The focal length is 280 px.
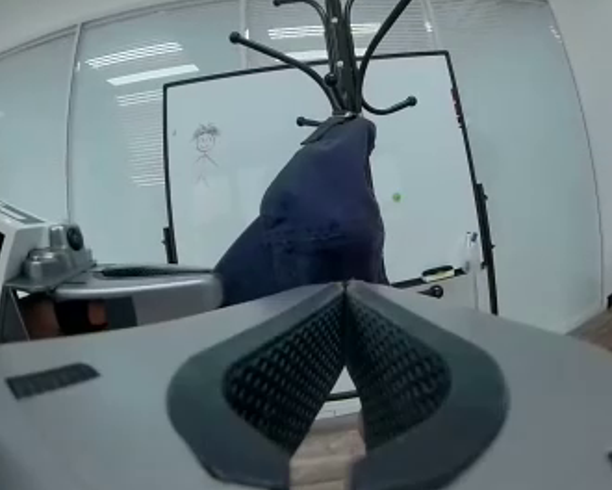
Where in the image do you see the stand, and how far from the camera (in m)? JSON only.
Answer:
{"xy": [334, 25], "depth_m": 0.397}

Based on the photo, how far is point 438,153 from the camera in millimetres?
928

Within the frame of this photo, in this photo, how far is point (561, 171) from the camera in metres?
1.290

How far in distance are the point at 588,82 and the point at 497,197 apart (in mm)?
1153

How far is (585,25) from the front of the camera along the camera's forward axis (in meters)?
0.921

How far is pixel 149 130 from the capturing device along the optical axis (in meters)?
1.308

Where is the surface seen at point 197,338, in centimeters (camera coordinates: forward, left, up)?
(8.3, 3.1, -2.8)

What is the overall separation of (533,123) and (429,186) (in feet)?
3.465

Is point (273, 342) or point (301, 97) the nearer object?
point (273, 342)

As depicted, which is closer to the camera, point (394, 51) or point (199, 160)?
point (199, 160)

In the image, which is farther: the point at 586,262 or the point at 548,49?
the point at 586,262

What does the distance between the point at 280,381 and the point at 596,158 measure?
231.9 cm

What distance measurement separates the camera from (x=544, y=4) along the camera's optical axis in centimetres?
104.5

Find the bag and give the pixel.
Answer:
[312, 212]

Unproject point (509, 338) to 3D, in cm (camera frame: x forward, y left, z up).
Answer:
(7.0, -5.5, -3.1)

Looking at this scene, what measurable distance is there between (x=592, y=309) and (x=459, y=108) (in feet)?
6.109

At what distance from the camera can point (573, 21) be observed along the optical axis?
3.225ft

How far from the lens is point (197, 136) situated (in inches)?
39.10

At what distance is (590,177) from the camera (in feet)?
4.237
